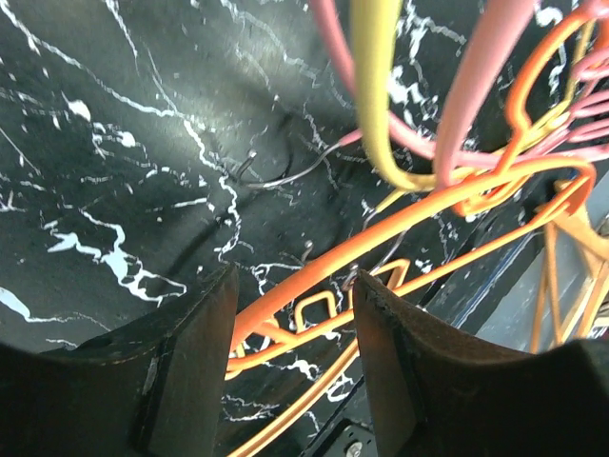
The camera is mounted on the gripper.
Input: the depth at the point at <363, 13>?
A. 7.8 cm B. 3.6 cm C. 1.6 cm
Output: A
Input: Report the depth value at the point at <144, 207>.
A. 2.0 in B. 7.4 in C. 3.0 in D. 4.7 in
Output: B
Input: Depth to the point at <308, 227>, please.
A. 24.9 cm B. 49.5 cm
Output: A
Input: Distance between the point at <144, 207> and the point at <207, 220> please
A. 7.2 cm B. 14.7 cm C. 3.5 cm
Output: C
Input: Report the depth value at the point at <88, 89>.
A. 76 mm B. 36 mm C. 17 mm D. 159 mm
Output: D
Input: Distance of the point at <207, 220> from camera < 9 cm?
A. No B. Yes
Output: A
